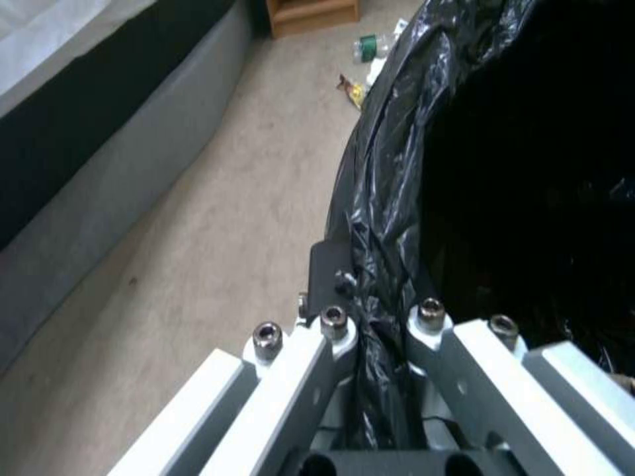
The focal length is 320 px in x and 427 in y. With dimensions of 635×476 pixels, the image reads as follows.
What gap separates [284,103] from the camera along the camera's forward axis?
1.048 m

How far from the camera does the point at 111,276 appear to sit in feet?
2.304

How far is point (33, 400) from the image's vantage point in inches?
21.55

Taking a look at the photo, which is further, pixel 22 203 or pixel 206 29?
pixel 206 29

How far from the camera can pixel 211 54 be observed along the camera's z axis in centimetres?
100.5

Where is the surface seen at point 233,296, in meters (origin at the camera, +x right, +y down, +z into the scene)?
(-0.155, 0.077, 0.598)

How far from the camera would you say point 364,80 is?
1.044 meters

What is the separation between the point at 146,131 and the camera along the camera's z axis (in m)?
0.778

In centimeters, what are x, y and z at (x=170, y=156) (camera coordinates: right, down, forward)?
(-39.1, -17.0, 86.0)

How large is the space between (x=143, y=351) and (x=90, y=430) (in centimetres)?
11.1

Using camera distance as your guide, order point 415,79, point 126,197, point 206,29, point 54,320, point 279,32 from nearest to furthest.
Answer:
point 415,79 < point 54,320 < point 126,197 < point 206,29 < point 279,32

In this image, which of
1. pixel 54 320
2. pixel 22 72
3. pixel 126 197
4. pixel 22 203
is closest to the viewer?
pixel 22 72

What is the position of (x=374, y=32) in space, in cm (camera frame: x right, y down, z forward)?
(22.6, -62.2, 127.4)

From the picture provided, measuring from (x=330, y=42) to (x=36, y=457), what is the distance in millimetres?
1266

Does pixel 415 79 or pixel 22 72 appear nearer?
pixel 415 79

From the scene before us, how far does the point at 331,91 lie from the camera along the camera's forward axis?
1034mm

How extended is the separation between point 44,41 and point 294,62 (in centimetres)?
85.9

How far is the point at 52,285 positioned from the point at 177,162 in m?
0.362

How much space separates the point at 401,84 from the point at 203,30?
1032 mm

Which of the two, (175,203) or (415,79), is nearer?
(415,79)

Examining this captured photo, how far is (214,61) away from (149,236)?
1.654ft

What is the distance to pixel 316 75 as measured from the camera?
3.724ft

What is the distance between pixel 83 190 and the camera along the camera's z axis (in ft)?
2.213
